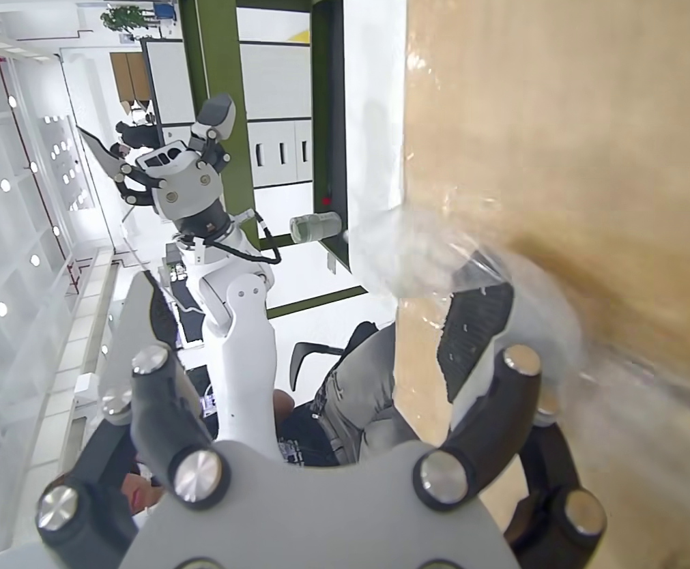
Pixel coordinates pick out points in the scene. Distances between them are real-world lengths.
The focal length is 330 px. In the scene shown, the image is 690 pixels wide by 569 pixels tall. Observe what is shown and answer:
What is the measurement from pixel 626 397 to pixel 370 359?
0.717 m

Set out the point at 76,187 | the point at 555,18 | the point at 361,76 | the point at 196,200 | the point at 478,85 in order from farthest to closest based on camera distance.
the point at 76,187 → the point at 361,76 → the point at 196,200 → the point at 478,85 → the point at 555,18

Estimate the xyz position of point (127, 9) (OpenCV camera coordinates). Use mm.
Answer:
(-2946, -3683, 3715)

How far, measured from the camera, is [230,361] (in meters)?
0.416

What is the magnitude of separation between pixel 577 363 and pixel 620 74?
0.221 ft

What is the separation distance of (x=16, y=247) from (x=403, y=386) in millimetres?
6634

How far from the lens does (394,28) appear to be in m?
0.304

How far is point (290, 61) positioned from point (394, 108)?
1286 mm

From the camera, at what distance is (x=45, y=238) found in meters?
5.110

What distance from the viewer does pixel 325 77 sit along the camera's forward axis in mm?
751

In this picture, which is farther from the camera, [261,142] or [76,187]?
[76,187]

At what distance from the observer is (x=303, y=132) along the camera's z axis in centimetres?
156.4

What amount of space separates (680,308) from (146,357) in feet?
0.409

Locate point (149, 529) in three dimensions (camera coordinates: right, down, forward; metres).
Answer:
(-0.032, 0.040, 0.053)

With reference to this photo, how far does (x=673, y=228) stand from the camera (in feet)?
0.209

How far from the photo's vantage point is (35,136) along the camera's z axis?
15.206 ft

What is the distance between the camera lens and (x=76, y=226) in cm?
534.9

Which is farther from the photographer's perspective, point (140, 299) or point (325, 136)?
point (325, 136)

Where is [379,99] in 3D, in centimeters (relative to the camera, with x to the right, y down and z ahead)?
(3.8, -21.8, 36.3)

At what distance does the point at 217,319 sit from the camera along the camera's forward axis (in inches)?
15.99

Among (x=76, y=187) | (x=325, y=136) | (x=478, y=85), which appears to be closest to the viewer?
(x=478, y=85)

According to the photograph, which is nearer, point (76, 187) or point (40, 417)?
point (40, 417)

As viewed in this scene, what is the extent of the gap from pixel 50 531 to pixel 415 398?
163mm
